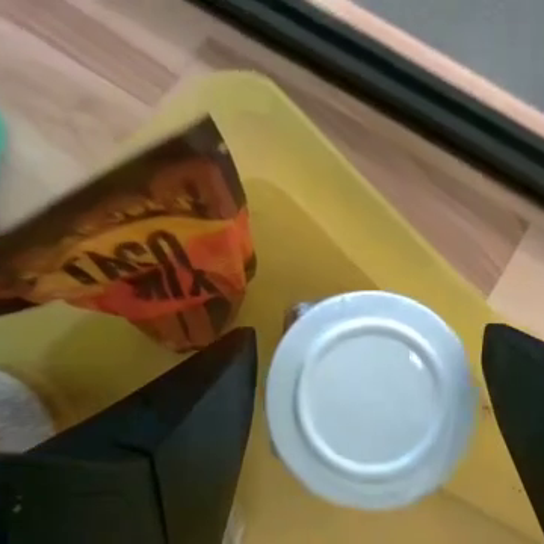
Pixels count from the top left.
Input: To centre the white-lidded jar, which direction would be counterproductive to pan, left or right?
Output: left
Input: Would the white-lidded jar be in the half of this photo touching the neighbouring image if the neighbour went on the right?
Output: yes
